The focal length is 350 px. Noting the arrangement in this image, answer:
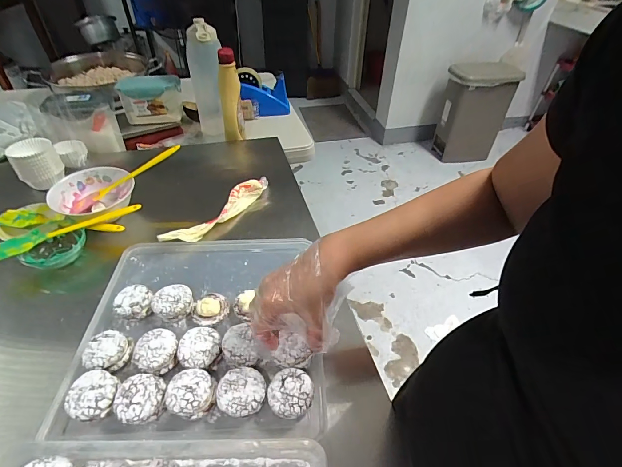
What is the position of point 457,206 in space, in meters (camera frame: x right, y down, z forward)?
(0.149, -0.027, 0.356)

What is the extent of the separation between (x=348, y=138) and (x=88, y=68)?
163.4 cm

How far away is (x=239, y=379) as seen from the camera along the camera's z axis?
378 mm

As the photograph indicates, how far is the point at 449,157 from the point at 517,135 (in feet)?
2.071

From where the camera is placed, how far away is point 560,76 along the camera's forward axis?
223.5 centimetres

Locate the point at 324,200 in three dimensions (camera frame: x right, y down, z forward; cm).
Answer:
(7.5, -18.0, 192.9)

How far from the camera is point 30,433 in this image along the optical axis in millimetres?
532

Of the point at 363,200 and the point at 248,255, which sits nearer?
the point at 248,255

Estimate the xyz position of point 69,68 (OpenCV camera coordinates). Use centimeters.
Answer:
(-78.5, -53.4, 113.3)

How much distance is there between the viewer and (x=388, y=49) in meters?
1.736

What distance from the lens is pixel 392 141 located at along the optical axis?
2.336 meters

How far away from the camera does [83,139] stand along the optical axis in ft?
2.490

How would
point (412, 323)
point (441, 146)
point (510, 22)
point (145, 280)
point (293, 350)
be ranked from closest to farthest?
point (293, 350) < point (145, 280) < point (412, 323) < point (510, 22) < point (441, 146)

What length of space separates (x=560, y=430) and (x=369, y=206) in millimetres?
1640

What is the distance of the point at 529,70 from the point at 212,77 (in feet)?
6.771

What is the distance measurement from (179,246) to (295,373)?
0.294 m

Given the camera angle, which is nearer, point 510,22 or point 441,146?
point 510,22

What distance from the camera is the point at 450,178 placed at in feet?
7.066

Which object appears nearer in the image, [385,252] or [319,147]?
[385,252]

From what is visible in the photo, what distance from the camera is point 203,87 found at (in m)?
0.893

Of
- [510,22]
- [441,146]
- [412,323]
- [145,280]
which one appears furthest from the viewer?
[441,146]

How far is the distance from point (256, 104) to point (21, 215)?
63.5 centimetres

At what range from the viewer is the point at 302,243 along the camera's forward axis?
559 millimetres
